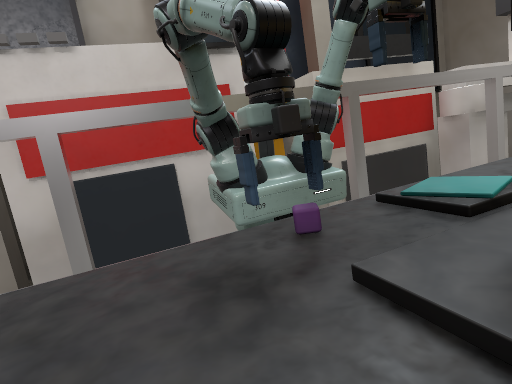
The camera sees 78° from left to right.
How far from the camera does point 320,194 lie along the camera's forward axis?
96.4cm

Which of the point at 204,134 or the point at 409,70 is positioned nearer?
the point at 204,134

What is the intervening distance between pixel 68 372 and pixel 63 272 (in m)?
1.661

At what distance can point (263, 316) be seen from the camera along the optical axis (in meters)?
0.276

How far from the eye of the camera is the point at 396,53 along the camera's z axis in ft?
7.761

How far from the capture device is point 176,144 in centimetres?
177.5

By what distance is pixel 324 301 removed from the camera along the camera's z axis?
0.284m

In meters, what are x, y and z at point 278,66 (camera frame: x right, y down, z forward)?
(0.030, -0.165, 0.416)

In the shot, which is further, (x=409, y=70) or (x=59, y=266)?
(x=409, y=70)

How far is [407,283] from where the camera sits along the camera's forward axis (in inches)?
10.10

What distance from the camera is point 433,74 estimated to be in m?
1.577

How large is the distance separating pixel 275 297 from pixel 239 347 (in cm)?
7.4

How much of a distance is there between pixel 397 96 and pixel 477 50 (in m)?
2.937

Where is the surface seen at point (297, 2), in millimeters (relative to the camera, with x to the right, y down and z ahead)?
(482, -2202, 3680)

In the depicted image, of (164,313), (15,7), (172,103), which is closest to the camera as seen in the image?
(164,313)

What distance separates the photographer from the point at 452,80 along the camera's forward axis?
1.629 meters

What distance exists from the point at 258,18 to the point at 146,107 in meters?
0.814

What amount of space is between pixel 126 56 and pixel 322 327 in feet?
5.842

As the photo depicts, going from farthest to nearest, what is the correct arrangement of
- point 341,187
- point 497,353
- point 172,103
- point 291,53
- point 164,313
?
point 291,53, point 172,103, point 341,187, point 164,313, point 497,353

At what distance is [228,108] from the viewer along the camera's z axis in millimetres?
1209

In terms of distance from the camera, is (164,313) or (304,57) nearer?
(164,313)

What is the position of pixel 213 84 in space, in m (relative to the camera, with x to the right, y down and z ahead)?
(-0.102, -0.259, 0.764)

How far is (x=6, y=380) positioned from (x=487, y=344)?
0.343 metres
